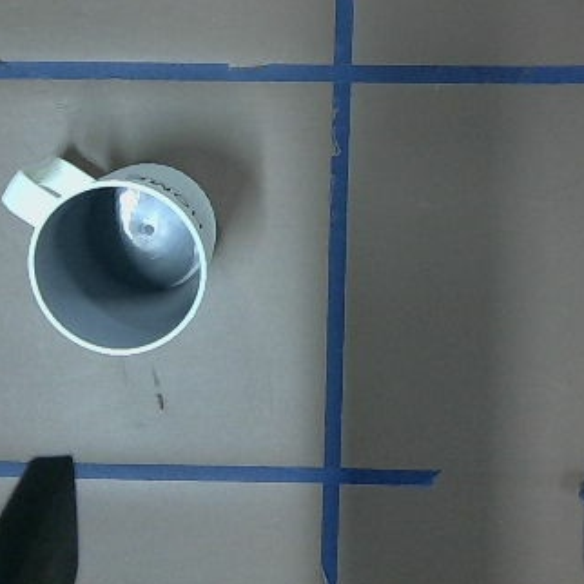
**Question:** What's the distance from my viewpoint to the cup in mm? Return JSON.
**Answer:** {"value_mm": 489}

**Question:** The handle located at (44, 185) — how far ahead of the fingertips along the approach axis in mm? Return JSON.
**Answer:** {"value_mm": 289}

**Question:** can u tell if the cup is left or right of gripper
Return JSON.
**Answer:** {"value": "left"}

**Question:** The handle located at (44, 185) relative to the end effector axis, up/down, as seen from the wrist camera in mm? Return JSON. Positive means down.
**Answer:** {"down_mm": -19}

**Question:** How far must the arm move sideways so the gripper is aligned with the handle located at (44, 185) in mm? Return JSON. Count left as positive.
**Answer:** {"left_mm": 129}

